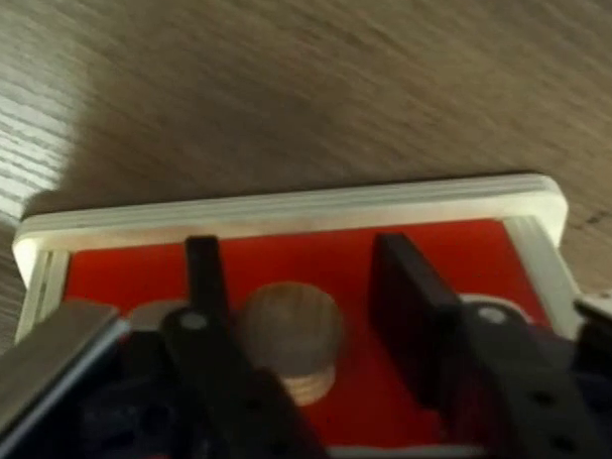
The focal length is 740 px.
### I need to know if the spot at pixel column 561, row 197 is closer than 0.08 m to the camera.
no

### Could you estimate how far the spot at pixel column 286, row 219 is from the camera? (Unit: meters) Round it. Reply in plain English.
The camera sees the spot at pixel column 286, row 219 at a depth of 0.20 m.

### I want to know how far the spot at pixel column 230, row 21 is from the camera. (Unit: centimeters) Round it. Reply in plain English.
The spot at pixel column 230, row 21 has a depth from the camera of 17 cm.

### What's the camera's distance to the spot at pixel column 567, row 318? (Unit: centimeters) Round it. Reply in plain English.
The spot at pixel column 567, row 318 appears at a camera distance of 17 cm.

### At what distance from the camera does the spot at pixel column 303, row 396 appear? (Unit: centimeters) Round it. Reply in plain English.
From the lens, the spot at pixel column 303, row 396 is about 10 cm away.

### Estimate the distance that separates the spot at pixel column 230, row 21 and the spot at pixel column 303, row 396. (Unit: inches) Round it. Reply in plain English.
The straight-line distance between the spot at pixel column 230, row 21 and the spot at pixel column 303, row 396 is 4 in.

